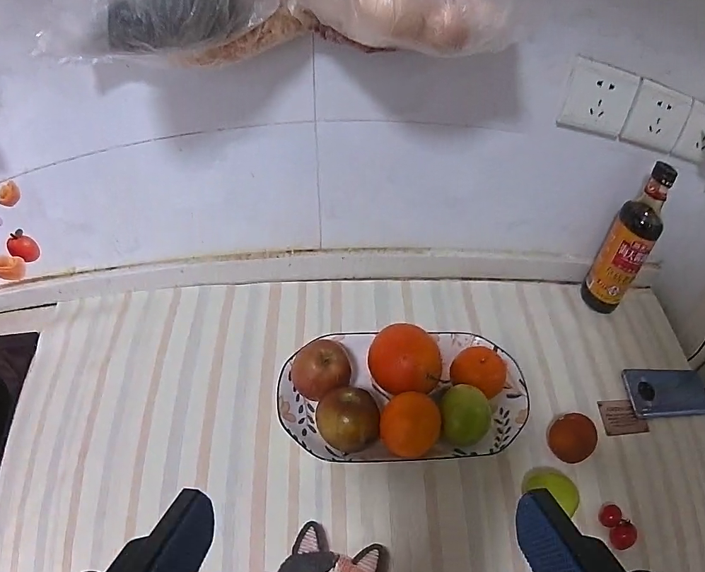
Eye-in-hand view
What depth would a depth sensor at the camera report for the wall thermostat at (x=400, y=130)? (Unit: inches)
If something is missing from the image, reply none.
none
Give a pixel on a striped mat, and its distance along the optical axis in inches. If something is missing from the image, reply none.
(x=133, y=430), 17.2 inches
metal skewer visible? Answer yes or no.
no
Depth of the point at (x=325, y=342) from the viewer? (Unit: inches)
Around 17.4 inches.
